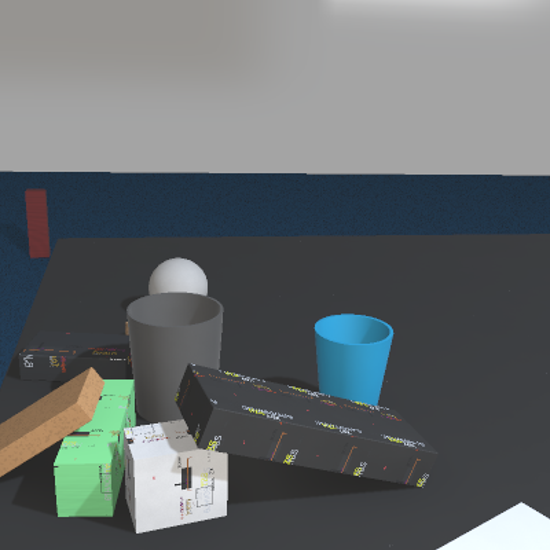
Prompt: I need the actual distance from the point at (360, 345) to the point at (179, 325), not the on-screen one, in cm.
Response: 17.7 cm

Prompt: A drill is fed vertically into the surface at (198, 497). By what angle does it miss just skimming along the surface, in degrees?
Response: 0°

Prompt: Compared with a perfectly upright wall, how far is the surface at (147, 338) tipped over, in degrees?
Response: 3°

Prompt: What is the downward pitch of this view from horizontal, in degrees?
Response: 19°

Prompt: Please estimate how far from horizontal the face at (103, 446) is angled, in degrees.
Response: 0°

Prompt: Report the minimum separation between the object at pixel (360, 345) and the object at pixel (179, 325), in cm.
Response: 7.9 cm

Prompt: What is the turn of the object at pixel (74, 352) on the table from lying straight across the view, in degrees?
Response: 3°

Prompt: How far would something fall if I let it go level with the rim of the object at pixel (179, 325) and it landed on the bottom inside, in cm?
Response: 9.0 cm

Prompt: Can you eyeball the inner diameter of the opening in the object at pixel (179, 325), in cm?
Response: 7.7 cm

